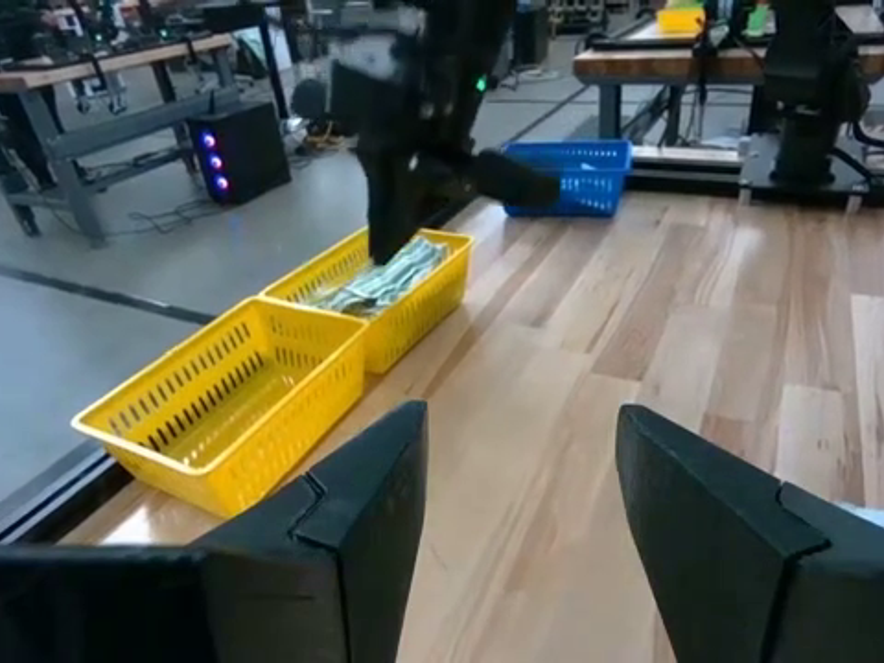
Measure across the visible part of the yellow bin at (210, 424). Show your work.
True size ≈ 16.3 cm
Edges: (139, 477), (362, 322)
Apparent size = √((362 - 139)² + (477 - 322)²) = 272 px
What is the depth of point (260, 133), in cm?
351.1
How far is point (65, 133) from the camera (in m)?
2.90
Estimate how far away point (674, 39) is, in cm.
161.7
